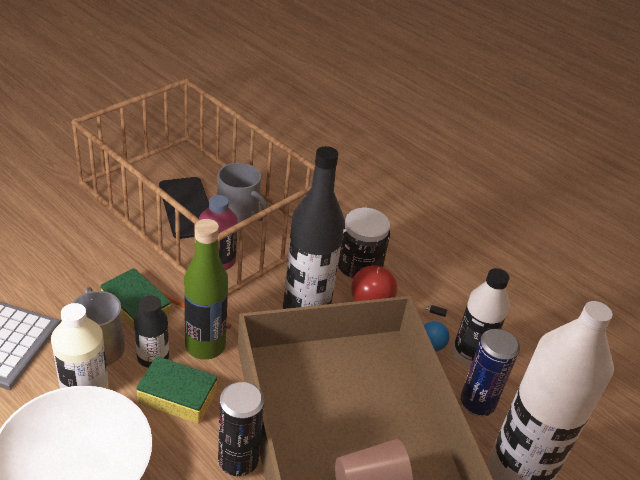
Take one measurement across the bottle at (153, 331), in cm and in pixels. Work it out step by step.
Real span ≈ 4.3 cm
Endpoints: (135, 332), (167, 331)
Span in the image = sqrt((167 - 135)^2 + (332 - 331)^2) = 32 px
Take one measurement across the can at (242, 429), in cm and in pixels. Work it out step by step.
Real span ≈ 5.1 cm
Endpoints: (219, 428), (261, 430)
Span in the image = sqrt((261 - 219)^2 + (430 - 428)^2) = 42 px
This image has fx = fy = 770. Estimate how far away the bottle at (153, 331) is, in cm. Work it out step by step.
Depth = focal length * real span / span in the image = 770 * 4.3 / 32 = 103.5 cm
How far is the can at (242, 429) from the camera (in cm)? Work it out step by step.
Depth = focal length * real span / span in the image = 770 * 5.1 / 42 = 93.5 cm
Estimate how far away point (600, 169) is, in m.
1.617
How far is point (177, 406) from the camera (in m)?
1.034
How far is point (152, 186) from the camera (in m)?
1.199
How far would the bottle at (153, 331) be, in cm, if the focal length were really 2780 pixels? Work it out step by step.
Depth = focal length * real span / span in the image = 2780 * 4.3 / 32 = 373.6 cm
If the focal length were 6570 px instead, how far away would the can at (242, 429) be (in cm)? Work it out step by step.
Depth = focal length * real span / span in the image = 6570 * 5.1 / 42 = 797.8 cm
